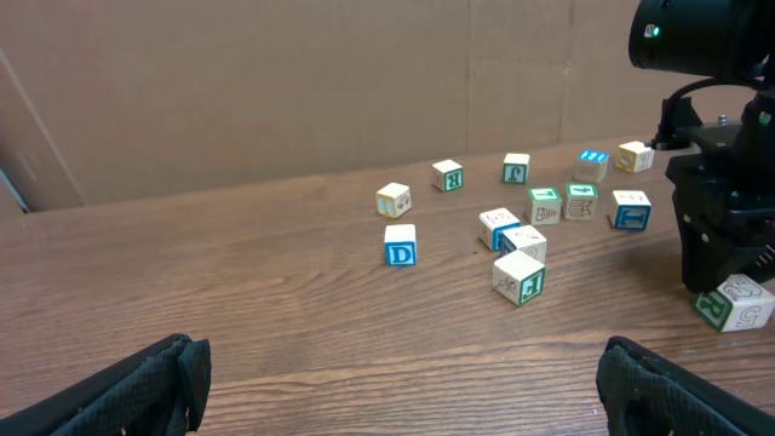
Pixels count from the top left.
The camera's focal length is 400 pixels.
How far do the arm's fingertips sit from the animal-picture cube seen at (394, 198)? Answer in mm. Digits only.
370
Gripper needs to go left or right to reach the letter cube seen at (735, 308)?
right
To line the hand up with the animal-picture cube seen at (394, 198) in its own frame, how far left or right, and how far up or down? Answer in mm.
6 to the right, 109 down
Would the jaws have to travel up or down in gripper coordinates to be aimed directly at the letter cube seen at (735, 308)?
down
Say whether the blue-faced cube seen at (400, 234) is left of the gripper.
No
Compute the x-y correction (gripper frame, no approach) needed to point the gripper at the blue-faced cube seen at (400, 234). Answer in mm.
11 to the right, 111 down
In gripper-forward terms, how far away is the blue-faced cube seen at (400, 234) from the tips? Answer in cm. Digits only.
26.9
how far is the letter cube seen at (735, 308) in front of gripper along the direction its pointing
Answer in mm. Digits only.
143
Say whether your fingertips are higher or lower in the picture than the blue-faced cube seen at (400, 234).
Lower
